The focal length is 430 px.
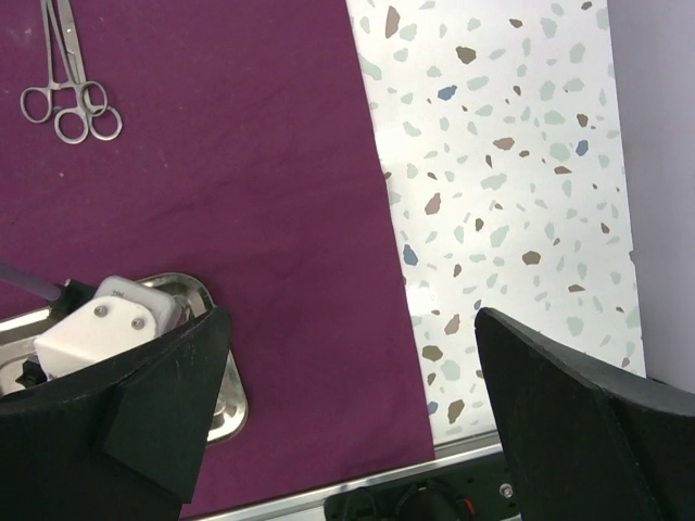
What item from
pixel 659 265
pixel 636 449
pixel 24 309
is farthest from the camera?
pixel 659 265

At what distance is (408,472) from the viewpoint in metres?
0.436

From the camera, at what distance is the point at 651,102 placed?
404 millimetres

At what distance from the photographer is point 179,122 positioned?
36.5 centimetres

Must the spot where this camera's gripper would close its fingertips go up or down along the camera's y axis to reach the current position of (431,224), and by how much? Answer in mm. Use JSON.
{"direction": "up", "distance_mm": 59}

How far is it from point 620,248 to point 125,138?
48.2 cm

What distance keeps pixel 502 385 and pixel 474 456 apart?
362 millimetres

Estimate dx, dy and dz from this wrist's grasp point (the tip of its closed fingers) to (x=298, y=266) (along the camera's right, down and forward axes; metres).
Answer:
(-0.052, -0.019, 0.244)

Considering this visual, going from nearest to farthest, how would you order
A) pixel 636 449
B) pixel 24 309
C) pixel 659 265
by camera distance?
pixel 636 449, pixel 24 309, pixel 659 265

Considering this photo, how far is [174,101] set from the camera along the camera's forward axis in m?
0.363

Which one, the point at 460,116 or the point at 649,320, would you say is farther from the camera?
the point at 649,320

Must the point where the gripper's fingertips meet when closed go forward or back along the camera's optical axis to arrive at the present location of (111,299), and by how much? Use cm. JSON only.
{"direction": "forward", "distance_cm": 6.7}

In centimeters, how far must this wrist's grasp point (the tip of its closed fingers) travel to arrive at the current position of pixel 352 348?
26.8

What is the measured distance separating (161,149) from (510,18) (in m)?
0.339

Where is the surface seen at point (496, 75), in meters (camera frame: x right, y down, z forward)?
(0.132, -0.180, 0.398)

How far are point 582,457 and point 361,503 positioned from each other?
0.399 metres

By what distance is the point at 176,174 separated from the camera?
370 mm

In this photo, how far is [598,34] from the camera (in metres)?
0.405

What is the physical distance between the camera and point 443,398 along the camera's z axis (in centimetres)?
43.2

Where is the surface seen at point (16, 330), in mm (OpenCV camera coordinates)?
(-296, 55, 368)

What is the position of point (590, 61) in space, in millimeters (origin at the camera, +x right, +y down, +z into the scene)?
(225, -198, 407)

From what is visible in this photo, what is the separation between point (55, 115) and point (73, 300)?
0.224 metres

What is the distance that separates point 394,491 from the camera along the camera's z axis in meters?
0.428

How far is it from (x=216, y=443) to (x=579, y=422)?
0.389m

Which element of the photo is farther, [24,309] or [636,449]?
[24,309]

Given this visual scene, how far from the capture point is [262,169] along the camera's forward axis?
14.90 inches
